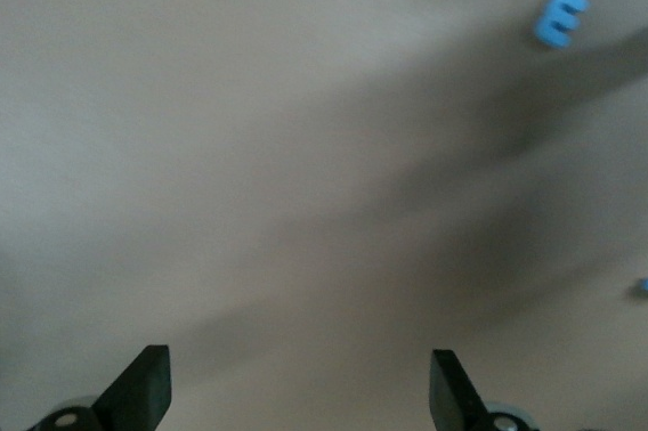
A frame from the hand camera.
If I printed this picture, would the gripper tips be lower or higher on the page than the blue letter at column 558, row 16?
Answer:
lower
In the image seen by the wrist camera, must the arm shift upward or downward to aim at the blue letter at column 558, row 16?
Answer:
up
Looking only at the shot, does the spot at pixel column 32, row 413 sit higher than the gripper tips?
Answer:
no
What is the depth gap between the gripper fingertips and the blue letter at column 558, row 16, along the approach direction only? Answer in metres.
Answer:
about 0.165 m
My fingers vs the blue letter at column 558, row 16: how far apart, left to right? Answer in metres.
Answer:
right 0.174 m
